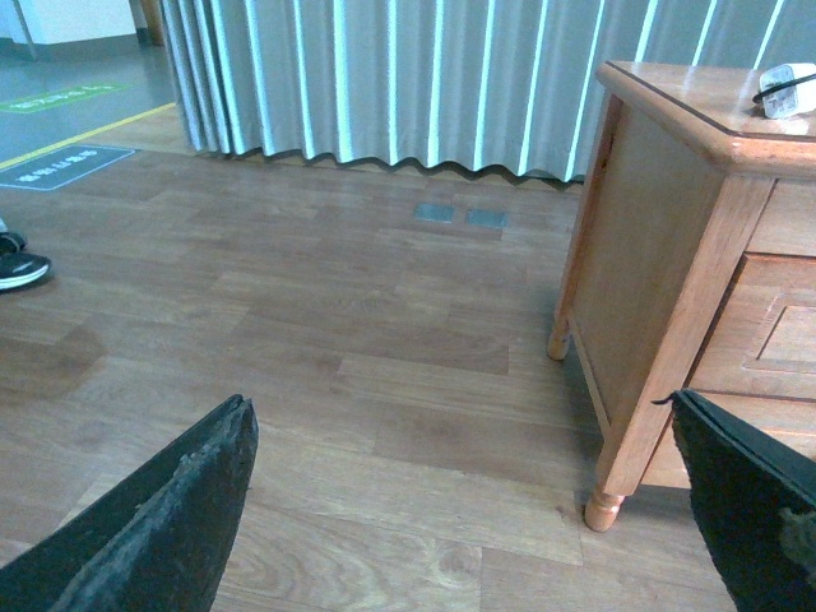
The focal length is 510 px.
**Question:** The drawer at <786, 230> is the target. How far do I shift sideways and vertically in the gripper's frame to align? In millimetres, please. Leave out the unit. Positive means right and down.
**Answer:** [294, 78]

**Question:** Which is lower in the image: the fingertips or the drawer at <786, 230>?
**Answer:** the fingertips

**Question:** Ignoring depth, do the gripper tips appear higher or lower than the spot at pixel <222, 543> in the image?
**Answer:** higher

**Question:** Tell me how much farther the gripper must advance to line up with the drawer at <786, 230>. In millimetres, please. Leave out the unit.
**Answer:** 304

